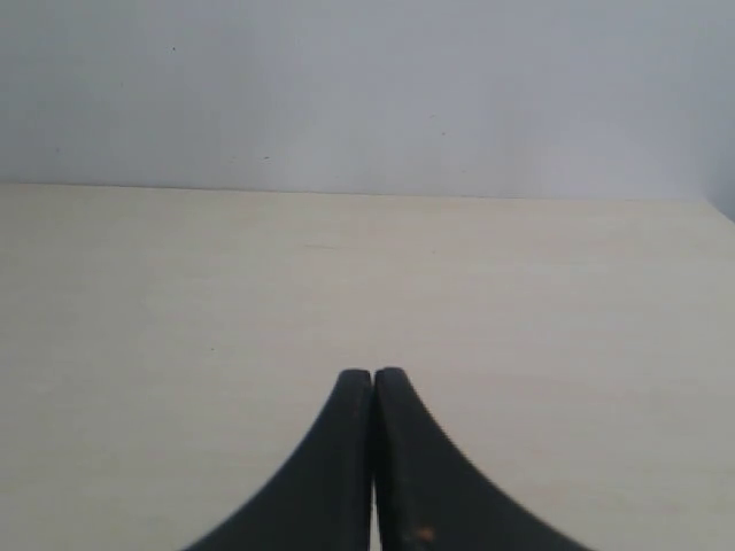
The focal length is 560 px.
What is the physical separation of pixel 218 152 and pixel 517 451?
0.478 metres

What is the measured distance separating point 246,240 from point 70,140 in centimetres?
25.7

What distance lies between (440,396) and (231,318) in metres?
0.185

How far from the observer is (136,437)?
1.176 feet

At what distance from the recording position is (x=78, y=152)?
668 millimetres

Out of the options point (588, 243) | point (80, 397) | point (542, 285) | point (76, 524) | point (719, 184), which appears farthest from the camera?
point (719, 184)

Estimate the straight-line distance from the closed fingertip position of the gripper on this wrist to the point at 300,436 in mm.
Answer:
259

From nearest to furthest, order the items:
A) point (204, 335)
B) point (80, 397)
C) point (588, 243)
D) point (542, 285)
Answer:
point (80, 397), point (204, 335), point (542, 285), point (588, 243)

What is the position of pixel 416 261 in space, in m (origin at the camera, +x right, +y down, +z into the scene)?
(0.050, 0.007, 0.559)

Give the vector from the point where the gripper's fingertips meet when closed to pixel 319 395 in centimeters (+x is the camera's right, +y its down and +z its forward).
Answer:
(-3.3, 6.4, 27.4)

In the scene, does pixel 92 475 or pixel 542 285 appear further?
pixel 542 285

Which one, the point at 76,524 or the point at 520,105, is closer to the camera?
the point at 76,524

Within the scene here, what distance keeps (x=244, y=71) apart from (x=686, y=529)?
21.86 inches

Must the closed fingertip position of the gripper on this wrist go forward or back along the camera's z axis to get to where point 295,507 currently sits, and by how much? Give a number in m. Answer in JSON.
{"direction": "back", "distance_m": 0.051}

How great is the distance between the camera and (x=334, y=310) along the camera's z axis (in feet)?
1.583

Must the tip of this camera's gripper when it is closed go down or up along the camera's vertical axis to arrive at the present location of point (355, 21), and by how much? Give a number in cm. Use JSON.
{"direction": "up", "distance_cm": 27.4}

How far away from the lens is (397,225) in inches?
24.75

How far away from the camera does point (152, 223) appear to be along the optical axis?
0.612m

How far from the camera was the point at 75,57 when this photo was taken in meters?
0.607

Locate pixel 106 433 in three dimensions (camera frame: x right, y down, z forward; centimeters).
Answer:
(-16.4, 11.3, 36.1)

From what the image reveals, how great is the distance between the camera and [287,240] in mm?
590

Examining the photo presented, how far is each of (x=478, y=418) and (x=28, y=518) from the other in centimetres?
26.9

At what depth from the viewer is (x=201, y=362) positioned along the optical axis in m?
0.422

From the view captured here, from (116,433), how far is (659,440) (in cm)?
34.6

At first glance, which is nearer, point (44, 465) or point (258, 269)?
point (44, 465)

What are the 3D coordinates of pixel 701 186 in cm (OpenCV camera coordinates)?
(40.2, -8.1, 68.5)

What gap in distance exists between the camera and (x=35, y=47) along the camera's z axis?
0.601 meters
